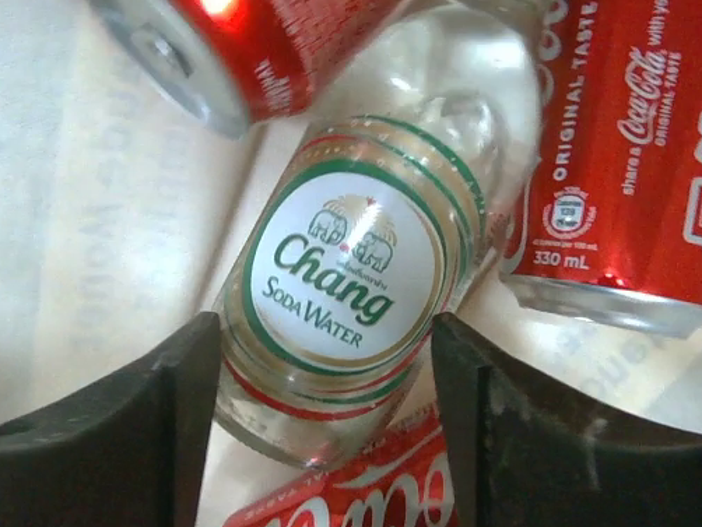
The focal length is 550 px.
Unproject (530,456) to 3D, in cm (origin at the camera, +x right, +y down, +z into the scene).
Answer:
(2.3, 2.5, 7.1)

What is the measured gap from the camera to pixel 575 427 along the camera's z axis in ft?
0.241

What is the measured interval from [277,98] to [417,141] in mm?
36

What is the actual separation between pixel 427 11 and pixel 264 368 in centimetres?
9.5

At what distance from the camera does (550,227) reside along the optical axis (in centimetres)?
14.6

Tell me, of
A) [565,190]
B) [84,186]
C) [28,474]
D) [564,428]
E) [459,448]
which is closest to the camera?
[28,474]

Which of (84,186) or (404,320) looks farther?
(84,186)

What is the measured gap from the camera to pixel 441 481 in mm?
124

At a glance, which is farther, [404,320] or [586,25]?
[586,25]

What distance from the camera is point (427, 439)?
0.139 metres

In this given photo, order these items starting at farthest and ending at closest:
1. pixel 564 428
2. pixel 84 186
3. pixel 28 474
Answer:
pixel 84 186 → pixel 564 428 → pixel 28 474

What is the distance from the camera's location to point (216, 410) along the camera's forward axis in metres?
0.130

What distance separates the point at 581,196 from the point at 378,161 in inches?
2.31

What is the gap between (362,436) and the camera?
0.434 feet

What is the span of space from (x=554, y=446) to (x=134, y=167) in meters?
0.162

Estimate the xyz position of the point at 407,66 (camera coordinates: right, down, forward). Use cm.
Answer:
(1.3, -4.7, 13.0)

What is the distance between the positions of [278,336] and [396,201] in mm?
39

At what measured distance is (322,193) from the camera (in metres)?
0.119

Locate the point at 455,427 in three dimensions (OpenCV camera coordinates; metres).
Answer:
(0.021, 0.034, 0.113)

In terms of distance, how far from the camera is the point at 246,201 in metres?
0.190

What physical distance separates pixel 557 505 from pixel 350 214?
71mm

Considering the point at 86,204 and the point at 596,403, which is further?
the point at 86,204

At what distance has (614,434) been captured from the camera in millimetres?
70
